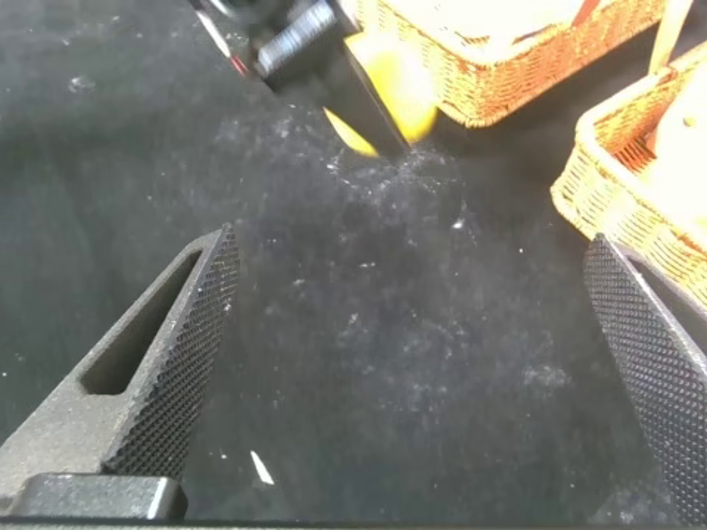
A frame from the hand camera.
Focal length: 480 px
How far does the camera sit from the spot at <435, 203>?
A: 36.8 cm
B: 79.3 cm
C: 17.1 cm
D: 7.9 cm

A: 36.8 cm

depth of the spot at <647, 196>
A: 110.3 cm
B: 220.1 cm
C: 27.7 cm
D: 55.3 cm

C: 27.7 cm

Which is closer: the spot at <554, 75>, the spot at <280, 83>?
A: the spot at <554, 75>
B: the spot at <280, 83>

B: the spot at <280, 83>

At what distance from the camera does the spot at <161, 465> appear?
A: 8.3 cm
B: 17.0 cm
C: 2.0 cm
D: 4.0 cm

A: 8.3 cm

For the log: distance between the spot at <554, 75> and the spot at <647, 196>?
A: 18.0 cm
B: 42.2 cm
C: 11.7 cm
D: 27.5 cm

A: 18.0 cm

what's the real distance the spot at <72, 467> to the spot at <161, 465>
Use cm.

1.7 cm

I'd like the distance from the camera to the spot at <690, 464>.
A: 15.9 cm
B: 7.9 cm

B: 7.9 cm

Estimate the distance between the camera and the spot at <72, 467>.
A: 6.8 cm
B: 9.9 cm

A: 6.8 cm

